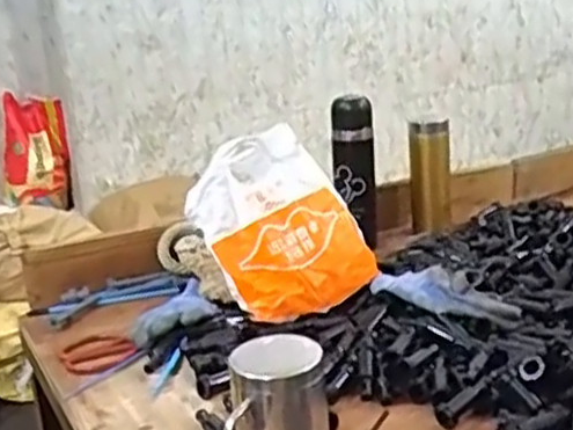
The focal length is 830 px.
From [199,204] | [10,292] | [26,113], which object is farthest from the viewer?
[26,113]

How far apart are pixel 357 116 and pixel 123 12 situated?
160.1cm

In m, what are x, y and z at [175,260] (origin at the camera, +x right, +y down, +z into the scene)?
(-0.152, 0.062, 1.151)

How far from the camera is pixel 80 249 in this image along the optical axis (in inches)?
44.13

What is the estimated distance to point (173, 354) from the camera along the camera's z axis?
37.65 inches

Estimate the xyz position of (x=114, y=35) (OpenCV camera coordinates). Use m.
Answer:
(-0.561, -0.584, 2.748)

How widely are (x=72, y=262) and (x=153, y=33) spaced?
174.9 cm

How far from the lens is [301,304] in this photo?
3.209 feet

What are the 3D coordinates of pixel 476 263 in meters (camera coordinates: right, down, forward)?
(0.247, 0.063, 1.079)

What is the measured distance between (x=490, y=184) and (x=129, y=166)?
58.63 inches

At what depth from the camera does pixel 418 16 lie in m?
2.88

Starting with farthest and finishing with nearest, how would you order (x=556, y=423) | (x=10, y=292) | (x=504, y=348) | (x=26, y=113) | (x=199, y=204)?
1. (x=26, y=113)
2. (x=10, y=292)
3. (x=199, y=204)
4. (x=504, y=348)
5. (x=556, y=423)

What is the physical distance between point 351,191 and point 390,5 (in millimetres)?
1766

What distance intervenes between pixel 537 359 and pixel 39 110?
2.16 meters

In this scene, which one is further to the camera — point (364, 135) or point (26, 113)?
point (26, 113)

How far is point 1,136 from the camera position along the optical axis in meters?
2.47

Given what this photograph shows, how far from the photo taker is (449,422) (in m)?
0.78

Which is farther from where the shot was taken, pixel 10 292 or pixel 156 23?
pixel 156 23

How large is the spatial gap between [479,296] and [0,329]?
1.61m

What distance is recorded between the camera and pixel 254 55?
2.70 meters

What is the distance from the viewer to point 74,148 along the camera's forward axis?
2.55m

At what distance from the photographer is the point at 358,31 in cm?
282.2
